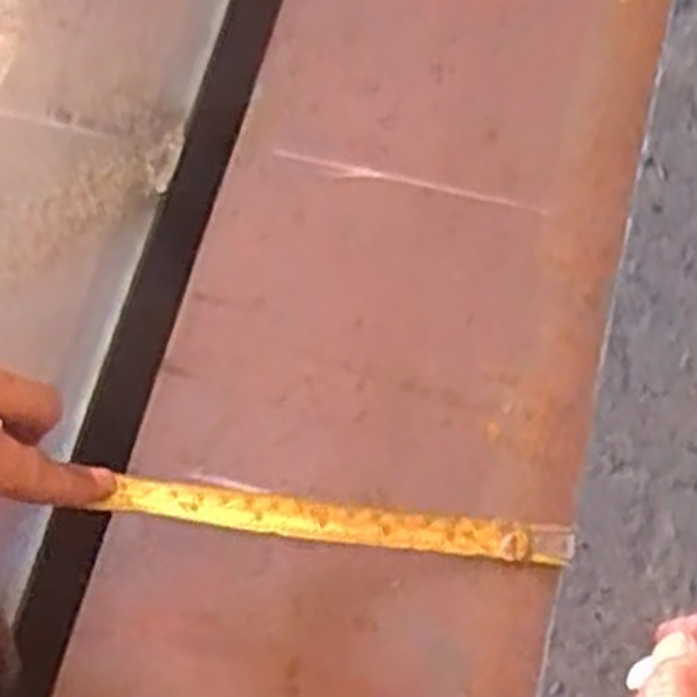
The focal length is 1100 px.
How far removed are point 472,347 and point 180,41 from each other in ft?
0.646

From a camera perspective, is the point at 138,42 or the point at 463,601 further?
the point at 138,42

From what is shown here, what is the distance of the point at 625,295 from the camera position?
1.444 meters

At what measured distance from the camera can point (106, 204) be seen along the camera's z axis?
0.488 m

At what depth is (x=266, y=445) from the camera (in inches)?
18.26

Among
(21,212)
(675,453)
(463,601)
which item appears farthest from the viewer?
(675,453)

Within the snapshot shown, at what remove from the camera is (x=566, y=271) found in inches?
18.61

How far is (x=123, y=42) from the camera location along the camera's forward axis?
1.675 feet

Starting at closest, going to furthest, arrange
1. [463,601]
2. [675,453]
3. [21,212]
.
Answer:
[463,601], [21,212], [675,453]

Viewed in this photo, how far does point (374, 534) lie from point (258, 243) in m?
0.138

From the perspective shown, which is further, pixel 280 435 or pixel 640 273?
pixel 640 273

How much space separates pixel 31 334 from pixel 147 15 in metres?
0.162

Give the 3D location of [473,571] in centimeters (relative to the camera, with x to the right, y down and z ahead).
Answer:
(5.0, 8.8, 44.2)

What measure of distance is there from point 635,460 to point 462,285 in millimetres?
1048

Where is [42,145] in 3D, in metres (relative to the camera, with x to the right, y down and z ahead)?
(-0.139, -0.092, 0.494)

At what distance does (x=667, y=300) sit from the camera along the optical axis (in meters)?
1.446

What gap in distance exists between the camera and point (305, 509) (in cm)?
44.3

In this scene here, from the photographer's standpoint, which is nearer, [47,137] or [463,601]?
[463,601]

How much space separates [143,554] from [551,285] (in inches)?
8.03

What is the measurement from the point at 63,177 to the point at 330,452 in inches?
6.77

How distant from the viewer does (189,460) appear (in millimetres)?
459

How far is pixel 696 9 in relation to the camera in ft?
5.127

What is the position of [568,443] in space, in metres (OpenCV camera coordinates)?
(0.089, 0.038, 0.452)
